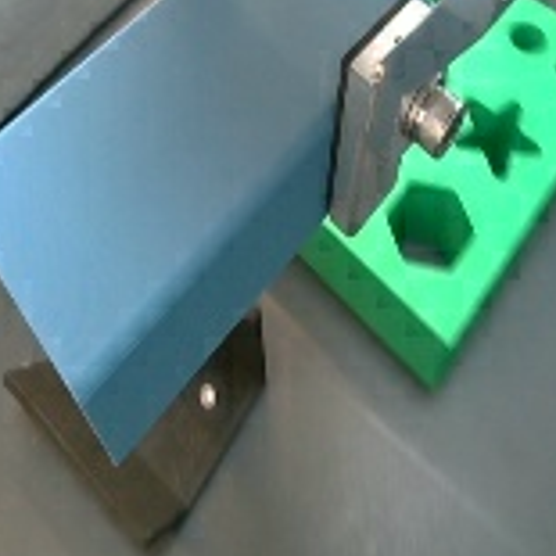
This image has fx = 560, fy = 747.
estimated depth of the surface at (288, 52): 4.6 inches
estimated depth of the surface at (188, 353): 4.4 inches
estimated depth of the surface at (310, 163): 4.5 inches
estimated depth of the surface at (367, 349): 14.6 inches
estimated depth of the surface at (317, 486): 13.3 inches
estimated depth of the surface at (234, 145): 4.3 inches
